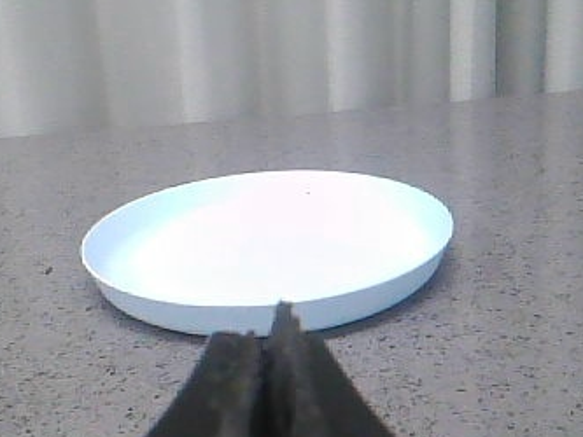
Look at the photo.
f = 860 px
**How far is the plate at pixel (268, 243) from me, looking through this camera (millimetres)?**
467

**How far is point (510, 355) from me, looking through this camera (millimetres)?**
340

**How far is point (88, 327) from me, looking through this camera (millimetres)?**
388

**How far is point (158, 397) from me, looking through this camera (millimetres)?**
325

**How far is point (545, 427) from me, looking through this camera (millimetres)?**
293

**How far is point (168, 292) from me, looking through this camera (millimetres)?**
413

